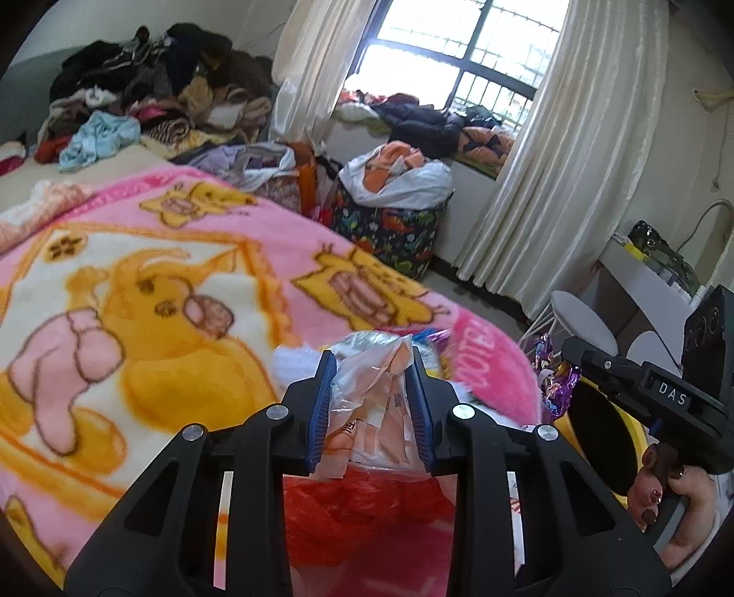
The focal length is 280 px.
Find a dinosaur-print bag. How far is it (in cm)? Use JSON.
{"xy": [401, 237], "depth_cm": 115.6}
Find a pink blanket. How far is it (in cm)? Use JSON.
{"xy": [146, 312], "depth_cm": 22.2}
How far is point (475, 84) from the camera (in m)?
1.606
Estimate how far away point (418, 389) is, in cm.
9.2
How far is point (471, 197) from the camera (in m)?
1.338
